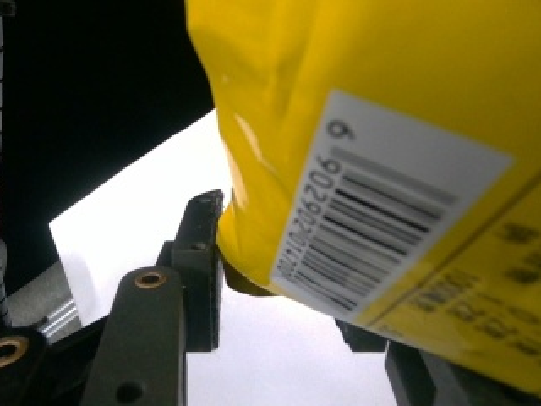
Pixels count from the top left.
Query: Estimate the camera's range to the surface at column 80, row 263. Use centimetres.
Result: 34.2 cm
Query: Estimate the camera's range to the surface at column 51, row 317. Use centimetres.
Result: 125.1 cm
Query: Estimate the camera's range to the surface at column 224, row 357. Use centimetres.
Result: 23.7 cm
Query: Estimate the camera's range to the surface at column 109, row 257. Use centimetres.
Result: 33.4 cm
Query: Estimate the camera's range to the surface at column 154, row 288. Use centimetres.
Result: 7.1 cm
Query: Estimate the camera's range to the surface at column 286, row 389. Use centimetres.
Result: 21.2 cm
